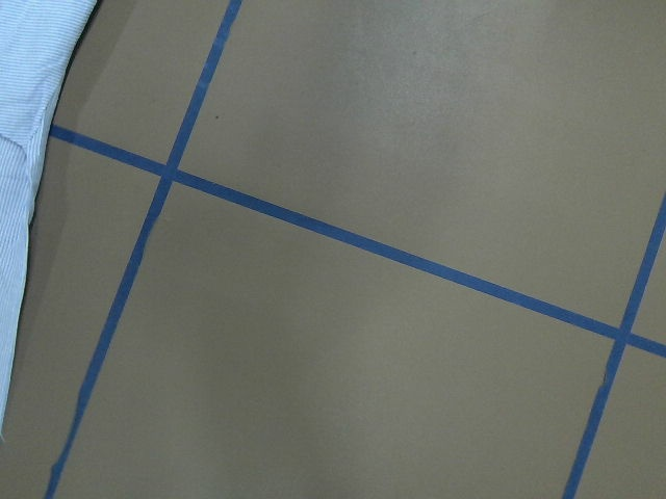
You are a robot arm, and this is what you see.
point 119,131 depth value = 39.7 cm
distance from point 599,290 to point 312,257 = 24.0 cm
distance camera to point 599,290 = 40.0 cm
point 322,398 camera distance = 39.3 cm
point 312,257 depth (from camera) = 39.7 cm
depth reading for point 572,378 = 39.7 cm
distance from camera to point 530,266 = 40.0 cm
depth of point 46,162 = 39.5 cm
